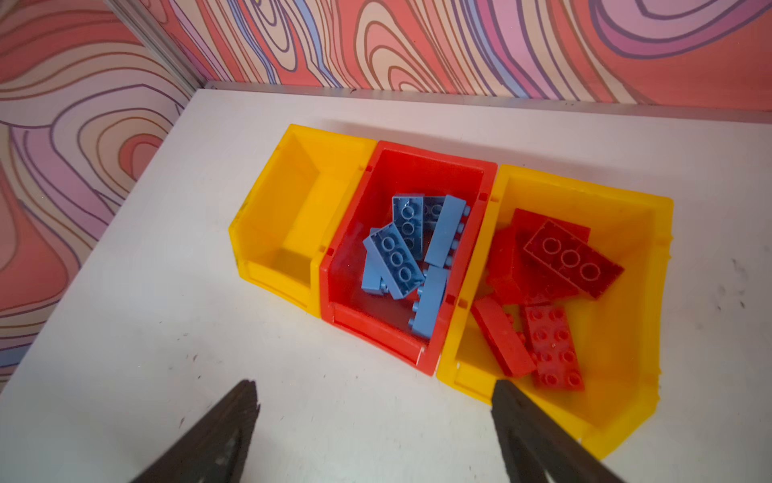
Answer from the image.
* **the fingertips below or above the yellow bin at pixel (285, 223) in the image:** below
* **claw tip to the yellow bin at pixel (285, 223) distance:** 29.2 centimeters
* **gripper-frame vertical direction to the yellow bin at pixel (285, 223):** down
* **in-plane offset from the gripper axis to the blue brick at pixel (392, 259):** 2.4 centimeters right, 5.0 centimeters down
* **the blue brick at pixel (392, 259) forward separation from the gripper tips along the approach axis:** 17.2 centimeters
